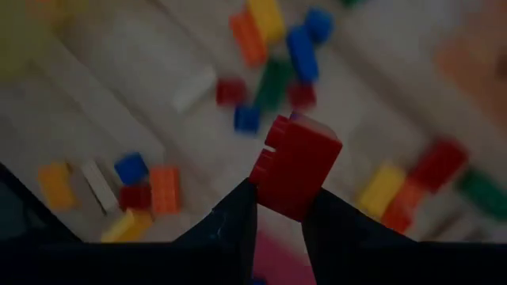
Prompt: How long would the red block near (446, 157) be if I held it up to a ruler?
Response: 6.8 cm.

